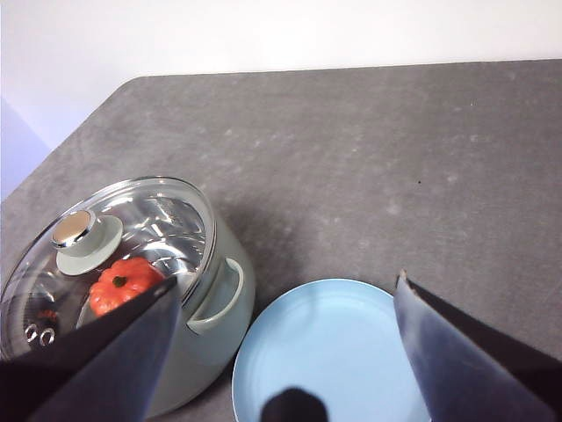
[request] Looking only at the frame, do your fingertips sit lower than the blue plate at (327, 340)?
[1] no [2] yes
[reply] 1
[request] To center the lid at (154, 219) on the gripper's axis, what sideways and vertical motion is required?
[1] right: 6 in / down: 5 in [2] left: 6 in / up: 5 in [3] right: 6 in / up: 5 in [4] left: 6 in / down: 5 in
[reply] 4
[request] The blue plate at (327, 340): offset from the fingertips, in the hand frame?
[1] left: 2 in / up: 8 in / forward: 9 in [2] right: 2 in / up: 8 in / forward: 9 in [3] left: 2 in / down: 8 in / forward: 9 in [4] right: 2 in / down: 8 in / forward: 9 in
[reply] 4
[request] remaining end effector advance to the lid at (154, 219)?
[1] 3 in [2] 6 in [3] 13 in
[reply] 3
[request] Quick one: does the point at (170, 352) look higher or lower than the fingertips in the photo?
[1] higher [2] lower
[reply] 2
